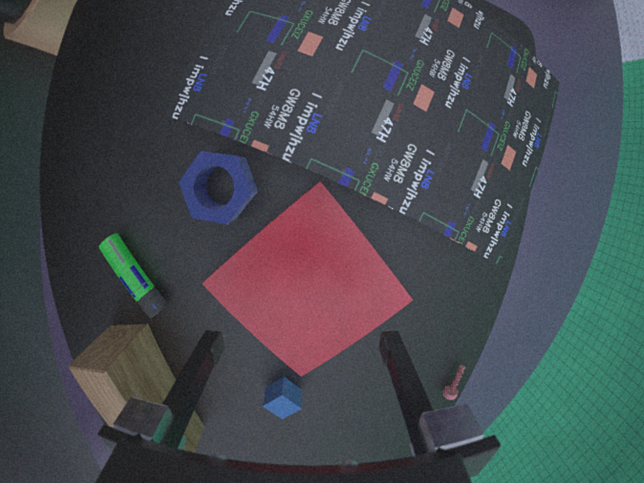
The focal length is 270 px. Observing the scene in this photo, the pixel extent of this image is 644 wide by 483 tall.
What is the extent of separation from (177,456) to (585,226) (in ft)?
1.122

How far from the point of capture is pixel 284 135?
13.3 cm

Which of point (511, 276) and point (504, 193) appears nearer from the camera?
point (504, 193)

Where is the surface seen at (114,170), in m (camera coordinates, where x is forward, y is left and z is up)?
(0.150, 0.150, 0.051)

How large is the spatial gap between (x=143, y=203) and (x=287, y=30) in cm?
14.5

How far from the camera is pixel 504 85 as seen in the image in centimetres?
12.8

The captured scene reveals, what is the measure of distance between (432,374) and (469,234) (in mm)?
136

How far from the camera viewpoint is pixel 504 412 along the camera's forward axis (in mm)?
399

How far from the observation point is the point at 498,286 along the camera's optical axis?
189mm

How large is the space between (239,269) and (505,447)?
2.024ft

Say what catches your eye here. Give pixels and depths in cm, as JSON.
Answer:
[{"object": "battery", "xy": [132, 275], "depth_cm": 15.4}, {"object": "bolt", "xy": [451, 388], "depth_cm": 20.5}, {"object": "block", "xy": [127, 374], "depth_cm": 13.8}, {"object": "nut", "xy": [201, 196], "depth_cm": 14.8}, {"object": "book", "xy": [380, 97], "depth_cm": 13.0}, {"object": "cube", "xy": [283, 398], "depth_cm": 17.8}]

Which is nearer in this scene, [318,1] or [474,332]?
[318,1]

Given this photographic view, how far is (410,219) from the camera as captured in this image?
171 mm

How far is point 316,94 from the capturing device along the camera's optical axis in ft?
0.419

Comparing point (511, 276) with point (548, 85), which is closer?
point (548, 85)

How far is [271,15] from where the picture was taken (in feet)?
0.372

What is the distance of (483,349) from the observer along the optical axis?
206mm

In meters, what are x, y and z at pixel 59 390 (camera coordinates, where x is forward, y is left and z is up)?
(0.401, 0.716, -0.412)
